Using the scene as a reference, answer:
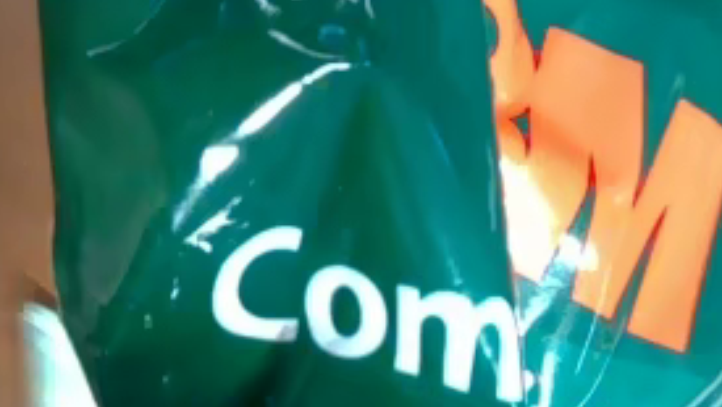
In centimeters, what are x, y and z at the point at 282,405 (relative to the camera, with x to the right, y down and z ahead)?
(-0.5, 1.3, 5.2)

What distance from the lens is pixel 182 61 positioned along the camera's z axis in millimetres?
62

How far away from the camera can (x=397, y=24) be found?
0.063 meters

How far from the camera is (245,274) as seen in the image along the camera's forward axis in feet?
0.183

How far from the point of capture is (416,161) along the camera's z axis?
5.7cm

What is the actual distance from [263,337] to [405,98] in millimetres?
19

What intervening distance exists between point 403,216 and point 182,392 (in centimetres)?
1.8

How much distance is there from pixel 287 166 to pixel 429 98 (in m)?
0.011

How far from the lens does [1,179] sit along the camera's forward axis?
1.368 ft

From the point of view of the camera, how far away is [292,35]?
62 millimetres

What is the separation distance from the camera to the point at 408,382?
2.00 inches

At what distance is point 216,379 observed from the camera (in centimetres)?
5.5

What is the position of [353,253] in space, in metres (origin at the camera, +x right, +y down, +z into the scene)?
(-0.001, 0.003, 0.055)

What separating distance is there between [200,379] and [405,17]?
0.097 feet

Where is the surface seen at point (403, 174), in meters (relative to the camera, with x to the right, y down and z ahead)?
(0.003, -0.002, 0.057)

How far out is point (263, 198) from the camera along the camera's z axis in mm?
57
